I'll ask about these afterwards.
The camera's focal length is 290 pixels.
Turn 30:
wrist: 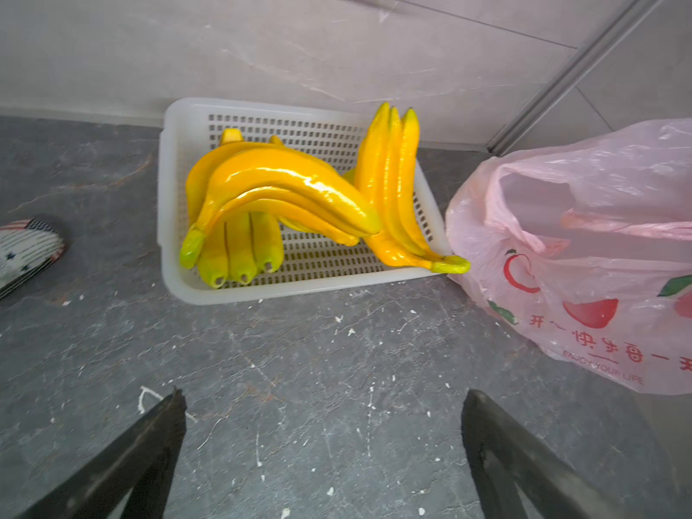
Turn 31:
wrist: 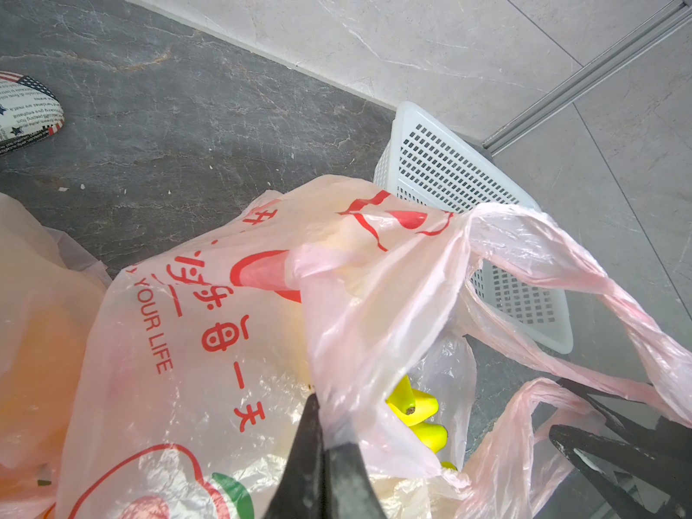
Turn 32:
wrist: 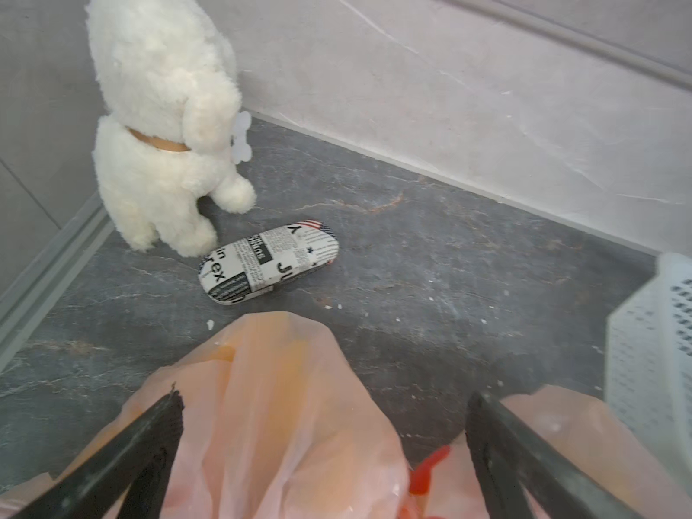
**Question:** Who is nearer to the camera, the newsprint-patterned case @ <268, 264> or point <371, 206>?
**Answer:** The newsprint-patterned case @ <268, 264>

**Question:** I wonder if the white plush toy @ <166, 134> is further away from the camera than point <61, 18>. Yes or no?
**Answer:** No

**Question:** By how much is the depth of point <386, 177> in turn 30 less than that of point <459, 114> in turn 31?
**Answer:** 32.3cm

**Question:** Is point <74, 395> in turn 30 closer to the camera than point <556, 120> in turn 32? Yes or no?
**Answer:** Yes

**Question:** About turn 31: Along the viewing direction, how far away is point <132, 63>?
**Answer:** 31.9cm

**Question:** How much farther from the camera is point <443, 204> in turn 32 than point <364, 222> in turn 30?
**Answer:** 15.7cm

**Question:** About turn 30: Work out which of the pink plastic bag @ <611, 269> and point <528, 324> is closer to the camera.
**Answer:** The pink plastic bag @ <611, 269>

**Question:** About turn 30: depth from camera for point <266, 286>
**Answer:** 29.5cm

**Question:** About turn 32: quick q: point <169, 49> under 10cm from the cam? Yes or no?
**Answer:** No

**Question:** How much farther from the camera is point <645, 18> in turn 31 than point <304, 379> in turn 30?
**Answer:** 23.0cm

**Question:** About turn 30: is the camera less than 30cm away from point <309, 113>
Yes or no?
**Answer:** No

